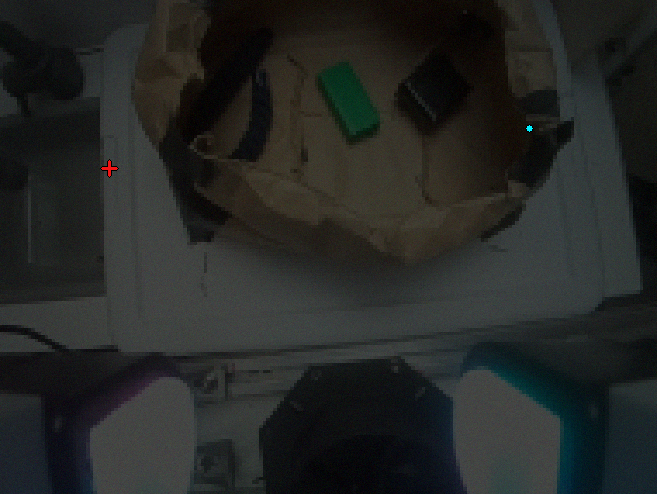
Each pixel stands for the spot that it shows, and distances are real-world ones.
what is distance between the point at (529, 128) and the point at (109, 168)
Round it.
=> 31 cm
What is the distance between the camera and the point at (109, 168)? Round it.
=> 29 cm
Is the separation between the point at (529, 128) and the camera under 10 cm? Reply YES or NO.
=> NO
